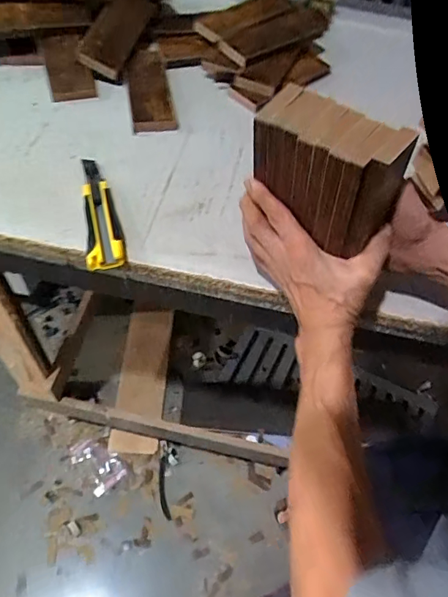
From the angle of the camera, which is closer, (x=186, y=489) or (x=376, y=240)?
(x=376, y=240)

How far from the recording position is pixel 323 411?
1.259 ft

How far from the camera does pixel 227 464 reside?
3.872 ft

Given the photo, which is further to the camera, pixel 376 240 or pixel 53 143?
pixel 53 143

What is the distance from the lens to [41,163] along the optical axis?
57.4 cm

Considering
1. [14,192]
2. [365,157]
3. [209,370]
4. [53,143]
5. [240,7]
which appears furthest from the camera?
[209,370]

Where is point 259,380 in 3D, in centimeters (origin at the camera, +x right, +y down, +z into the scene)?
(10.1, 23.2, 130.8)

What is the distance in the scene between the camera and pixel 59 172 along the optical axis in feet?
1.89

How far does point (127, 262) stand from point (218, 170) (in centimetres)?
19.0

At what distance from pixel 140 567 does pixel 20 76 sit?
0.99 metres

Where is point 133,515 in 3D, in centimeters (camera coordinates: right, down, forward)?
(-21.3, 50.7, 108.5)

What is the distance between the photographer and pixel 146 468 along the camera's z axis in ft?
3.75

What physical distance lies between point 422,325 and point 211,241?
0.826 ft

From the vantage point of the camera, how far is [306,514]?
1.059ft

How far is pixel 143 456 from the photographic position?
3.803ft

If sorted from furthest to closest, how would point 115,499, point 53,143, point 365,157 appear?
point 115,499 > point 53,143 > point 365,157

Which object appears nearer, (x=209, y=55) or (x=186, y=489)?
(x=209, y=55)

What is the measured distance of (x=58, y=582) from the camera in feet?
3.27

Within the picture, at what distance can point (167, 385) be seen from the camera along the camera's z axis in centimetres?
127.8

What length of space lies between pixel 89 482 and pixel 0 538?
22.0 centimetres

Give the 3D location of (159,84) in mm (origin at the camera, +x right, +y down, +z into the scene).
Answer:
(-95, -316, 684)

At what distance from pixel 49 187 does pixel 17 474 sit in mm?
876

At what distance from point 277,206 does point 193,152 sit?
0.24m
